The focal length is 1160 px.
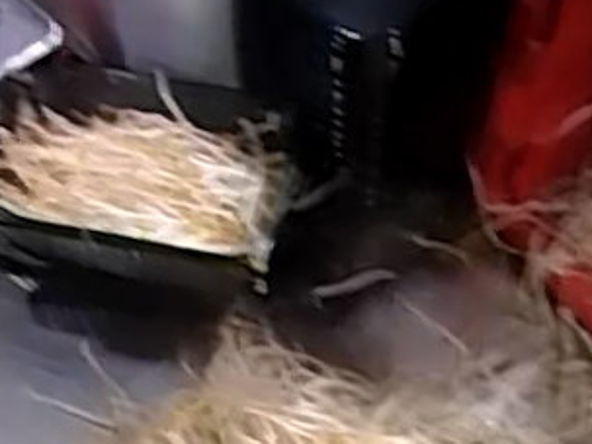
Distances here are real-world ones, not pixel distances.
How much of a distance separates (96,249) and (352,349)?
0.181 m

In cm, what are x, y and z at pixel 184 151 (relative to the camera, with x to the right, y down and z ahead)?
(-6.5, -4.1, 68.0)

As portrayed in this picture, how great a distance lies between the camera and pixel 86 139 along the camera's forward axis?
2.286ft

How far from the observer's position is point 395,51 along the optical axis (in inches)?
24.61

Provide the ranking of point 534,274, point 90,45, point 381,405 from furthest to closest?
1. point 90,45
2. point 534,274
3. point 381,405

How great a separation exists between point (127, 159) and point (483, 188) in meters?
0.236

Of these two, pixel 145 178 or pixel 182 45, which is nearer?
pixel 145 178

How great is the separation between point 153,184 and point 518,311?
9.71 inches

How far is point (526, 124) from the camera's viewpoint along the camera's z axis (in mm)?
728

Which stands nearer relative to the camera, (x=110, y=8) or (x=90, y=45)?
(x=110, y=8)

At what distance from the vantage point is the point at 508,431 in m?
0.691

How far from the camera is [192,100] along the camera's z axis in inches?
27.22

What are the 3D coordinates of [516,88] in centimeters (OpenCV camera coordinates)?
(13.7, -8.3, 71.1)

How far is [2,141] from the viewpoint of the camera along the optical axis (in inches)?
26.73

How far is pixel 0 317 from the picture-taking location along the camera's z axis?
29.40 inches

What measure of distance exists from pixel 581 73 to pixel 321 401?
0.831 ft

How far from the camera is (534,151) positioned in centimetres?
74.1

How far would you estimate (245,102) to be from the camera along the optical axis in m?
0.680

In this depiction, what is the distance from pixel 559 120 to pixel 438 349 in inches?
6.43

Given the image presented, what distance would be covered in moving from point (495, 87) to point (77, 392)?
1.043ft

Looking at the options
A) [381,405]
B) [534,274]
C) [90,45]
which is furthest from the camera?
[90,45]

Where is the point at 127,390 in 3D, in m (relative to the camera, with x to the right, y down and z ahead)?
(-0.102, 0.102, 0.712)

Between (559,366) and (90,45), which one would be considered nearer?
(559,366)
